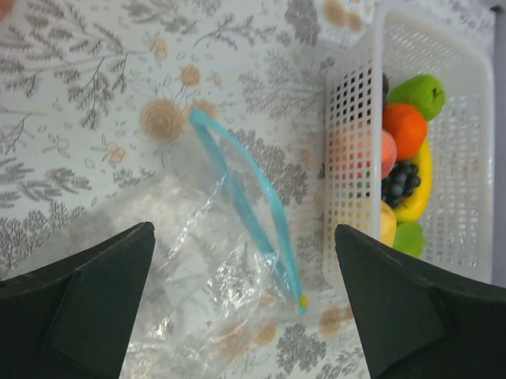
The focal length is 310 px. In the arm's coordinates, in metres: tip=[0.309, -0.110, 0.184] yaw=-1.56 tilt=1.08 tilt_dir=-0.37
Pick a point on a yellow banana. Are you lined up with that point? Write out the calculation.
Yellow banana: pixel (412, 208)
Going straight down, the gripper lands at: (145, 223)
Gap right in the image ≈ 0.359 m
Gap up in the image ≈ 0.020 m
Image right, in the arm's axes = (cos(yaw), sin(yaw)) = (cos(-1.56), sin(-1.56)) = (0.011, -1.000)
Image up, in the arm's axes = (-sin(yaw), cos(yaw)) = (1.000, 0.011)
Move = gap right × image right + gap up × image up = 0.359 × (0.011, -1.000) + 0.020 × (1.000, 0.011) = (0.024, -0.359) m
Target = tip + move = (0.309, -0.110) + (0.024, -0.359) = (0.333, -0.469) m
Distance to move = √(0.024² + (-0.359)²) = 0.360 m
Lined up (within 0.02 m)? 0.360 ≥ 0.02, so no
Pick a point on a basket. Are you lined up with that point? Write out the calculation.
Basket: pixel (406, 43)
Going straight down, the gripper lands at: (145, 223)
Gap right in the image ≈ 0.259 m
Gap up in the image ≈ 0.207 m
Image right, in the arm's axes = (cos(yaw), sin(yaw)) = (cos(-1.56), sin(-1.56)) = (0.011, -1.000)
Image up, in the arm's axes = (-sin(yaw), cos(yaw)) = (1.000, 0.011)
Move = gap right × image right + gap up × image up = 0.259 × (0.011, -1.000) + 0.207 × (1.000, 0.011) = (0.210, -0.257) m
Target = tip + move = (0.309, -0.110) + (0.210, -0.257) = (0.519, -0.367) m
Distance to move = √(0.210² + (-0.257)²) = 0.332 m
Lined up (within 0.02 m)? 0.332 ≥ 0.02, so no
